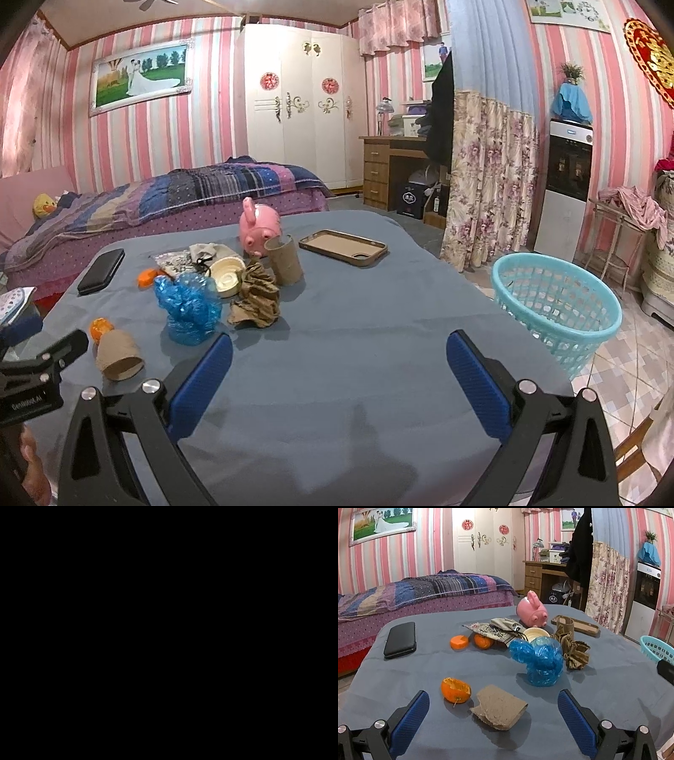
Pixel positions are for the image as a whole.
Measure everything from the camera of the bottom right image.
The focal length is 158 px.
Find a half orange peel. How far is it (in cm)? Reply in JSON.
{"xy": [456, 690], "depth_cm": 19.6}
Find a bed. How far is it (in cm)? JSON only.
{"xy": [404, 598], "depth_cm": 96.8}
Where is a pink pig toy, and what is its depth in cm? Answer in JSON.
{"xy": [532, 612], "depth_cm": 38.3}
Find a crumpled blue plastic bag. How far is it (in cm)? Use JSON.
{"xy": [540, 661], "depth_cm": 21.8}
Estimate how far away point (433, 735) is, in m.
0.158
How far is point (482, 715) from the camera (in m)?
0.168
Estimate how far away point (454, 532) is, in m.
1.996
